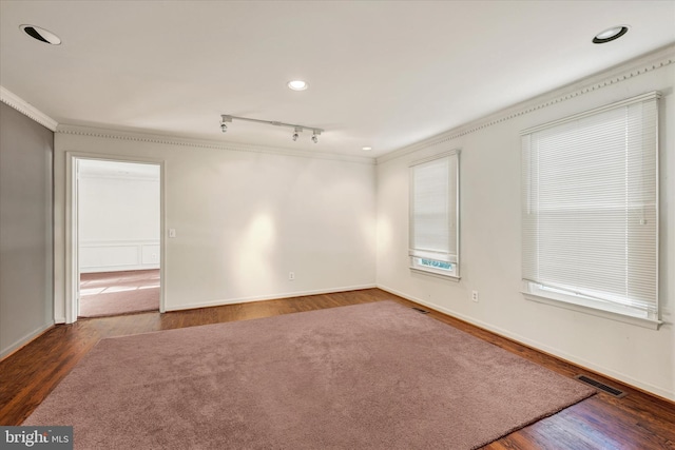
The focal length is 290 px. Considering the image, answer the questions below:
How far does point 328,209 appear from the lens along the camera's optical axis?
5234 mm

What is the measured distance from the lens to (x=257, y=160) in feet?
15.5

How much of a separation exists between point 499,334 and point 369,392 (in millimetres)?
1954

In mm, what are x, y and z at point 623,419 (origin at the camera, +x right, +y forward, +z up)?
(1829, 1881, -1247)

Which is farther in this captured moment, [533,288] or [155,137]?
[155,137]

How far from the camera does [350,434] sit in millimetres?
1727

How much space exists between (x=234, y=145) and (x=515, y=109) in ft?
12.3

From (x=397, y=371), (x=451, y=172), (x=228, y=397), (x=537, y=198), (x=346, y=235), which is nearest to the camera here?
(x=228, y=397)

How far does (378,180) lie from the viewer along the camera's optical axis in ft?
18.4

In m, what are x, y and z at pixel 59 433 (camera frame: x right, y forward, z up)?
(-1.62, 1.72, -1.22)

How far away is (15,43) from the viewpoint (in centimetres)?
197

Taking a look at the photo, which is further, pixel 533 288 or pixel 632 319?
pixel 533 288

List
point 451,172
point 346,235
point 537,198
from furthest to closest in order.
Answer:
1. point 346,235
2. point 451,172
3. point 537,198

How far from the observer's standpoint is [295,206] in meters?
4.98

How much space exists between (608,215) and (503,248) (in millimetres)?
1018

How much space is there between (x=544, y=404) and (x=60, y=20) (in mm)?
3929

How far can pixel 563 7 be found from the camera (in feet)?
5.49

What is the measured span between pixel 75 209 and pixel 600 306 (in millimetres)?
5802

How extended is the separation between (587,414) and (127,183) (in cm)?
950

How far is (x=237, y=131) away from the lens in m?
3.97

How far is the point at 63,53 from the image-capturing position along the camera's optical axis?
6.89 feet

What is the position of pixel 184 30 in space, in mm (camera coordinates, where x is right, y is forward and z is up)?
(-969, 1859, 1232)

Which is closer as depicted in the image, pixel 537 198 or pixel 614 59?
pixel 614 59
